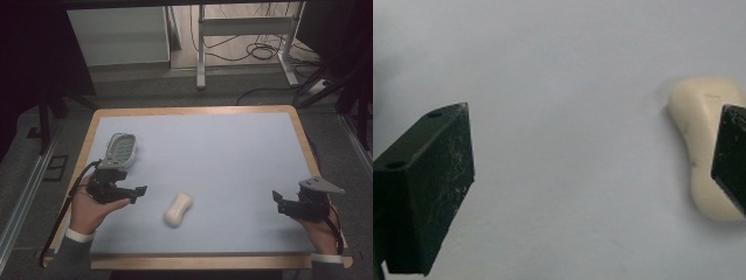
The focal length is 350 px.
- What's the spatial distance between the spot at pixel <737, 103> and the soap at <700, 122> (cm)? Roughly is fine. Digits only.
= 3
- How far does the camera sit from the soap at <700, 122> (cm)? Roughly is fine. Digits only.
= 21
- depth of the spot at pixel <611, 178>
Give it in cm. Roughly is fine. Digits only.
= 22
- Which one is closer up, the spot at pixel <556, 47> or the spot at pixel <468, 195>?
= spot at pixel <468, 195>
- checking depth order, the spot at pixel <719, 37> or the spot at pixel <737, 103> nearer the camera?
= spot at pixel <737, 103>
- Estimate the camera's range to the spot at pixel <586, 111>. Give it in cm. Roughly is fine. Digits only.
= 24
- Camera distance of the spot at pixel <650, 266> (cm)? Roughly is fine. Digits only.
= 20
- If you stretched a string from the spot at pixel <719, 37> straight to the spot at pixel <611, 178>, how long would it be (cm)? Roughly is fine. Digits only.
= 15
